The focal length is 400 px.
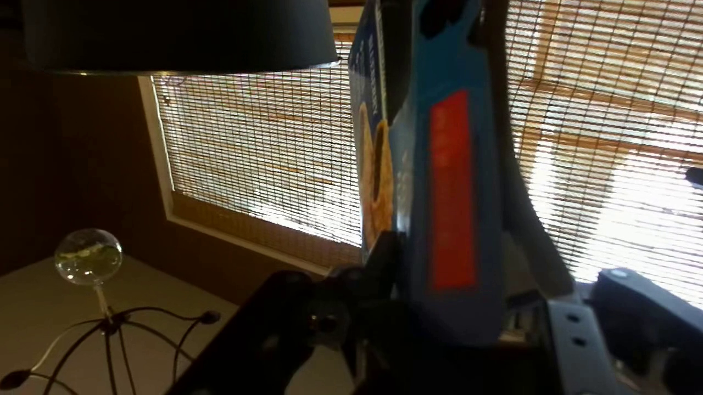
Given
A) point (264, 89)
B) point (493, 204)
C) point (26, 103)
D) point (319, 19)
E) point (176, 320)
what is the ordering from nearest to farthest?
point (493, 204), point (319, 19), point (264, 89), point (176, 320), point (26, 103)

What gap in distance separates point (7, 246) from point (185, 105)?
157.9 centimetres

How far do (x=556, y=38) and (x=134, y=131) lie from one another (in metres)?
1.974

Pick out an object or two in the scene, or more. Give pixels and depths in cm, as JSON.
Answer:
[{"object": "red strip", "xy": [453, 191], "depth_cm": 10.4}]

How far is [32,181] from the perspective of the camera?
244.6cm

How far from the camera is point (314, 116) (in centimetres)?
157.2

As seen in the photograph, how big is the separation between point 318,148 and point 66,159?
190.2 cm

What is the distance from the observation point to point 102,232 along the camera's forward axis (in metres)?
0.964

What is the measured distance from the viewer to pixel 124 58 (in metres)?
0.264

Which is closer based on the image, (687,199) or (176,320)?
(687,199)

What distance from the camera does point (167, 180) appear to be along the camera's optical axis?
2112 mm

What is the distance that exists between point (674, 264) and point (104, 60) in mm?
1431

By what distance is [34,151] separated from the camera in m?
2.413

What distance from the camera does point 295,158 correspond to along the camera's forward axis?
1.688m

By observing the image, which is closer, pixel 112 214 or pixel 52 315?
pixel 52 315

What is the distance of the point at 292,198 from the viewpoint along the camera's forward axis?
176.7cm

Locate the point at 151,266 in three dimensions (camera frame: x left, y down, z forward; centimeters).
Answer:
(124.5, 40.9, 247.2)

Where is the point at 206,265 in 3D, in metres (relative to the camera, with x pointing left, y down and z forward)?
(0.805, 0.353, 2.190)
